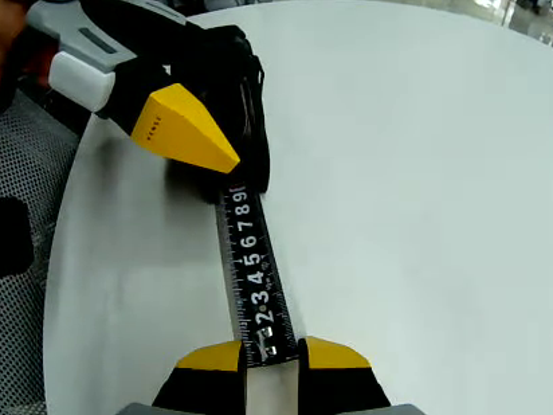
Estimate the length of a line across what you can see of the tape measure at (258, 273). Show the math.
True size ~ 2.3 cm
Endpoints: (228, 281), (277, 269)
Size in pixels = sqrt((277 - 228)**2 + (281 - 269)**2) = 50 px
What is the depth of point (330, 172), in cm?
17.6
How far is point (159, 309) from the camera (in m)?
0.134
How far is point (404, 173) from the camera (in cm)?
17.3
